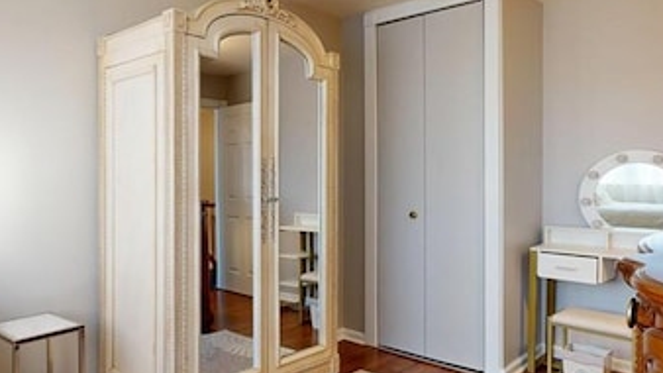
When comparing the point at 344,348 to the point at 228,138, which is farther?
the point at 344,348

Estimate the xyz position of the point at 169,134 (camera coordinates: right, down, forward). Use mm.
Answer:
(-647, -208, 2022)

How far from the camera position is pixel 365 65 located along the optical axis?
3889 mm

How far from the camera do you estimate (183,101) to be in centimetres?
206

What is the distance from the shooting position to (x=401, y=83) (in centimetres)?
376

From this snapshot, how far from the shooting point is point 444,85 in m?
3.58

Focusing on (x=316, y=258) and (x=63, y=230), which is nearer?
(x=63, y=230)

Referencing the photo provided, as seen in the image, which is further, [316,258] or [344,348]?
[344,348]

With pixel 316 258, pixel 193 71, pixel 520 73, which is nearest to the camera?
pixel 193 71

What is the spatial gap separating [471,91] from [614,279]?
144 cm

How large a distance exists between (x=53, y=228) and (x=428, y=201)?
2.36 m

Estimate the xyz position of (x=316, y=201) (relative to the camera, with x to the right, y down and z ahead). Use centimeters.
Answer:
(-10, 7, 283)

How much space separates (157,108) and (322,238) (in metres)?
1.18

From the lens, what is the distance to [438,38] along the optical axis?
3.59 metres

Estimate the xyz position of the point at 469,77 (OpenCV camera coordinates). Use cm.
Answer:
(81, -67, 348)

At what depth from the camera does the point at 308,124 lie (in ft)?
9.05

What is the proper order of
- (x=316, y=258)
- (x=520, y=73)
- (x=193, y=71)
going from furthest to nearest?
1. (x=520, y=73)
2. (x=316, y=258)
3. (x=193, y=71)

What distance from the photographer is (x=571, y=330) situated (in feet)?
11.8

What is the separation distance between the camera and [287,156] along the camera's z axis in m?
2.62

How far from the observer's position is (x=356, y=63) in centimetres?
401

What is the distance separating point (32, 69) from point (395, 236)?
257 cm

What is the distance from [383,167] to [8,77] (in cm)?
252

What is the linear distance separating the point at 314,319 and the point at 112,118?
1437 millimetres
